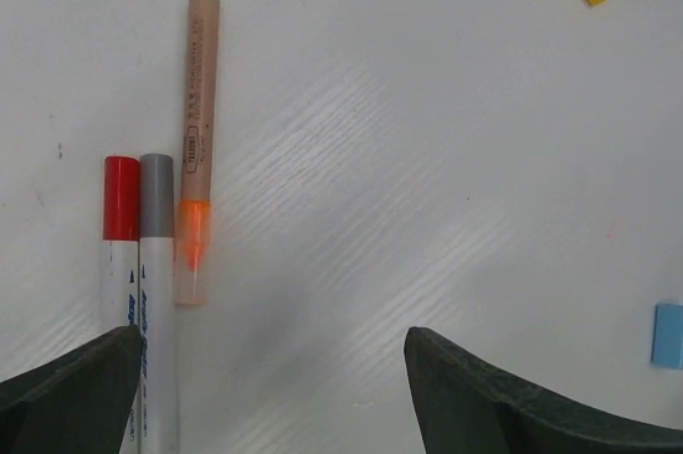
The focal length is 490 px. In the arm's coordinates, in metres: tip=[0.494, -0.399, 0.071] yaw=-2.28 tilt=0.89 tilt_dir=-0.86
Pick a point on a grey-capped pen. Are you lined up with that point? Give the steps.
Grey-capped pen: pixel (155, 336)
Going straight down, the gripper lands at: (254, 320)
Gap right in the picture ~ -0.038 m
Gap up in the picture ~ -0.005 m
Picture right, in the arm's axes = (cos(yaw), sin(yaw)) = (cos(-2.28), sin(-2.28)) = (-0.651, -0.759)
Picture up, in the arm's axes = (-sin(yaw), cos(yaw)) = (0.759, -0.651)
Move = gap right * picture right + gap up * picture up = -0.038 * (-0.651, -0.759) + (-0.005) * (0.759, -0.651) = (0.021, 0.032) m
New position = tip + move = (0.494, -0.399) + (0.021, 0.032) = (0.515, -0.367) m
Distance to move = sqrt(0.021**2 + 0.032**2) = 0.038 m
Lined up (within 0.02 m)? 0.038 >= 0.02, so no
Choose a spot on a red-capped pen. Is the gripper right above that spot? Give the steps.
Red-capped pen: pixel (118, 287)
Going straight down, the gripper lands at: (254, 320)
Gap right in the picture ~ -0.051 m
Gap up in the picture ~ 0.014 m
Picture right, in the arm's axes = (cos(yaw), sin(yaw)) = (cos(-2.28), sin(-2.28)) = (-0.651, -0.759)
Picture up, in the arm's axes = (-sin(yaw), cos(yaw)) = (0.759, -0.651)
Move = gap right * picture right + gap up * picture up = -0.051 * (-0.651, -0.759) + 0.014 * (0.759, -0.651) = (0.044, 0.030) m
New position = tip + move = (0.494, -0.399) + (0.044, 0.030) = (0.538, -0.369) m
Distance to move = sqrt(0.044**2 + 0.030**2) = 0.053 m
Lined up (within 0.02 m)? 0.053 >= 0.02, so no
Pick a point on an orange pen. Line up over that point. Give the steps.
Orange pen: pixel (196, 125)
Going straight down, the gripper lands at: (254, 320)
Gap right in the picture ~ -0.023 m
Gap up in the picture ~ 0.073 m
Picture right, in the arm's axes = (cos(yaw), sin(yaw)) = (cos(-2.28), sin(-2.28)) = (-0.651, -0.759)
Picture up, in the arm's axes = (-sin(yaw), cos(yaw)) = (0.759, -0.651)
Move = gap right * picture right + gap up * picture up = -0.023 * (-0.651, -0.759) + 0.073 * (0.759, -0.651) = (0.070, -0.030) m
New position = tip + move = (0.494, -0.399) + (0.070, -0.030) = (0.564, -0.429) m
Distance to move = sqrt(0.070**2 + (-0.030)**2) = 0.076 m
Lined up before moving (within 0.02 m)? 0.076 >= 0.02, so no
